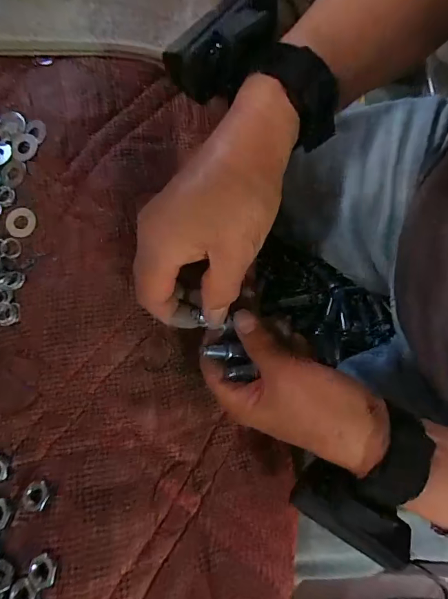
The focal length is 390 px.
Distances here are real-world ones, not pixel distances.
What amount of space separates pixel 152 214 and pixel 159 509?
17.7 cm

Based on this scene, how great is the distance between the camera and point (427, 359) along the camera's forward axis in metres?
0.31

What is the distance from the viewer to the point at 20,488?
23.1 centimetres

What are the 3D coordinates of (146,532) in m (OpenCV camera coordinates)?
(-0.046, 0.139, 0.229)

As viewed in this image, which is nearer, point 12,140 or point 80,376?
point 80,376

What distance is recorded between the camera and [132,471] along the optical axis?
0.24 meters

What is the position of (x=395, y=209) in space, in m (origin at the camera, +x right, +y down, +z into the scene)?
(0.157, -0.082, 0.366)

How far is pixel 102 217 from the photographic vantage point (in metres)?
0.27

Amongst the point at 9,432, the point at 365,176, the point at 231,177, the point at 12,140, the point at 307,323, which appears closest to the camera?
the point at 231,177

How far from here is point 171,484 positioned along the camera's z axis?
9.82 inches

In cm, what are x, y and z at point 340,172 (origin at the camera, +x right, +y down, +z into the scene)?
(10.5, -11.5, 36.2)

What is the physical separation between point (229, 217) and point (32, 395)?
0.548 feet

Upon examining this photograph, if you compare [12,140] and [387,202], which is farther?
[387,202]

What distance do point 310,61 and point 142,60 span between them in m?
0.17

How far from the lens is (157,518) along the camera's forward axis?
235 mm

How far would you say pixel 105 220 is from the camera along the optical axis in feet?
0.89

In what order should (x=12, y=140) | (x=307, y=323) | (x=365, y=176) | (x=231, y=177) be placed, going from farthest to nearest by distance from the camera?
(x=307, y=323), (x=365, y=176), (x=12, y=140), (x=231, y=177)

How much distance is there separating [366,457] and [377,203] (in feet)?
0.78

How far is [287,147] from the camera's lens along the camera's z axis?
0.673 ft

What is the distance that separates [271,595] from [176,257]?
0.674 ft

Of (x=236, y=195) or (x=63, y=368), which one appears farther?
(x=63, y=368)

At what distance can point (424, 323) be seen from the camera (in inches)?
12.54

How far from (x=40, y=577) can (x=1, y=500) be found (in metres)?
0.05
